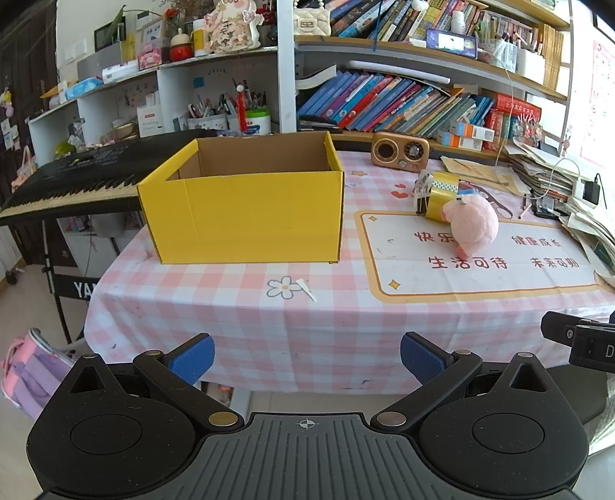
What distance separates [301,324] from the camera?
1.010ft

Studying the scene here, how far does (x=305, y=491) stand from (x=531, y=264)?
476 mm

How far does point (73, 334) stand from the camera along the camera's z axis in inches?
42.29

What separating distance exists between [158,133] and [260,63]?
43.5 centimetres

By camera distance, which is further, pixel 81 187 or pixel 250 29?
pixel 81 187

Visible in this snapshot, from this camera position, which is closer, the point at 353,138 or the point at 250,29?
the point at 250,29

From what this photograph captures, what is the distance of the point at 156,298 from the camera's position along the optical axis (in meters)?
0.308

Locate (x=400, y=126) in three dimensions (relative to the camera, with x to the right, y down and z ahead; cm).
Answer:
(28.2, -42.8, 78.0)

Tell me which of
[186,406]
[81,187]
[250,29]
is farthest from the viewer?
[81,187]

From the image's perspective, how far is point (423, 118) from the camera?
749 mm

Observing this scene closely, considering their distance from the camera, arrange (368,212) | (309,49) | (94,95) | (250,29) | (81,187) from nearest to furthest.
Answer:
(368,212) < (250,29) < (81,187) < (309,49) < (94,95)

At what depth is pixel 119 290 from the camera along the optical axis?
313mm

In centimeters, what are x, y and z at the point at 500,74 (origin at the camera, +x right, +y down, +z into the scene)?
(55.3, -55.2, 54.7)

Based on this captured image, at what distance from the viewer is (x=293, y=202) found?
304mm

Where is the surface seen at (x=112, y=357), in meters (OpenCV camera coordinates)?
(-0.323, 0.151, 0.375)

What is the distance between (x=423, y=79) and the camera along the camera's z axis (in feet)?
2.213

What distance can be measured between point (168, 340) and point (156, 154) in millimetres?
552

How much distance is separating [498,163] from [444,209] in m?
0.603

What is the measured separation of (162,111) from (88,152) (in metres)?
0.330

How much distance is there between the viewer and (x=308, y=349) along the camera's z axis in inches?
13.18

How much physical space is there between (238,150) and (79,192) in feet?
1.716

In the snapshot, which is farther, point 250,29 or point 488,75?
point 488,75

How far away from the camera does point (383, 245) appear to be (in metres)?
0.387
